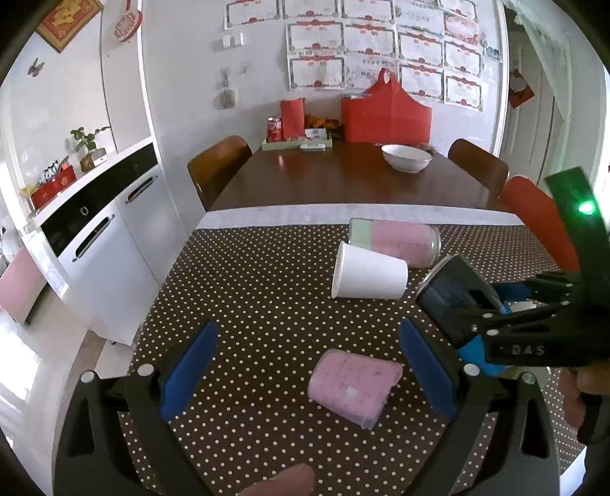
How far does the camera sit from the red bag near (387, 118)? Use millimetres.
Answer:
860 millimetres.
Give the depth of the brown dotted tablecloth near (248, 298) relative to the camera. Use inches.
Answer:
12.4 inches.
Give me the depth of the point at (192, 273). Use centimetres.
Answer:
35.5 centimetres.
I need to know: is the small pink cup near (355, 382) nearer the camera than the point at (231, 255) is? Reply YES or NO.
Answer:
YES.
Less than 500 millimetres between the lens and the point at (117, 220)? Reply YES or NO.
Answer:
NO.
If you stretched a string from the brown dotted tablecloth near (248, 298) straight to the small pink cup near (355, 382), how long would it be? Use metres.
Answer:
0.196 metres.
